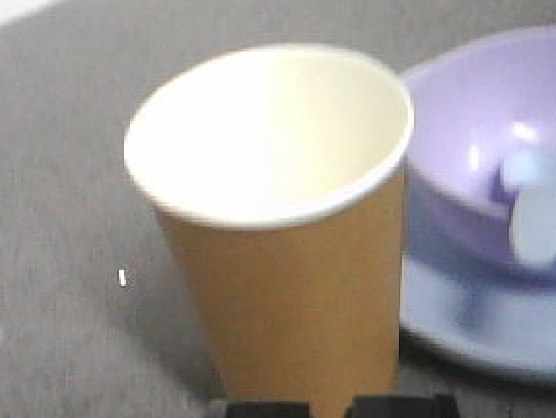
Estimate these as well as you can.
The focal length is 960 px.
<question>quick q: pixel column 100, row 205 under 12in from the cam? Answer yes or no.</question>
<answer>no</answer>
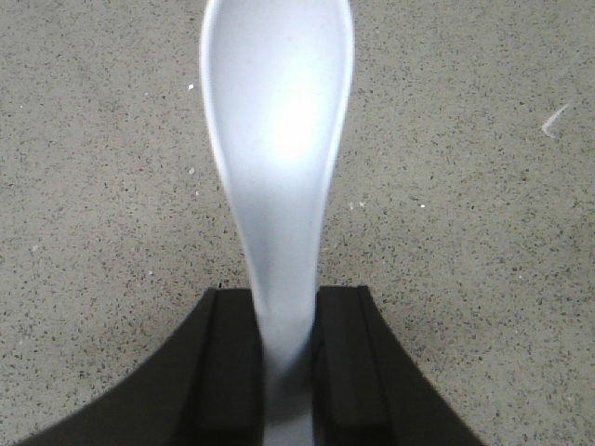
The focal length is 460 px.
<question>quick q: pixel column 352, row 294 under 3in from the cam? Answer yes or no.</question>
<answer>no</answer>
